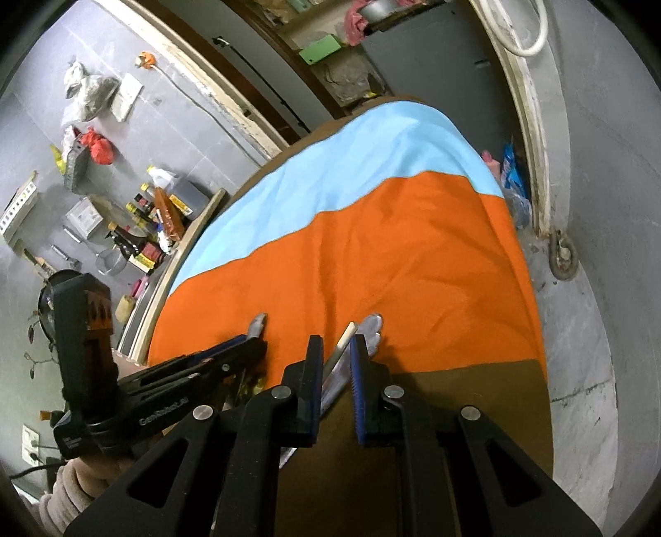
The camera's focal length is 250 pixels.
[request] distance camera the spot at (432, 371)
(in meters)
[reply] 0.107 meters
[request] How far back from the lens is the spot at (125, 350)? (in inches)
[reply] 26.2 inches
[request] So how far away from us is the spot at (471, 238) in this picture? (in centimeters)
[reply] 14.3 centimeters
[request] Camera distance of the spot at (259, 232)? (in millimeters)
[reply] 296 millimeters
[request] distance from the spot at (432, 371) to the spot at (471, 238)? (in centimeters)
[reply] 8.9 centimeters
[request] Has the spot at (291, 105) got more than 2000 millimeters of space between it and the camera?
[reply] nope
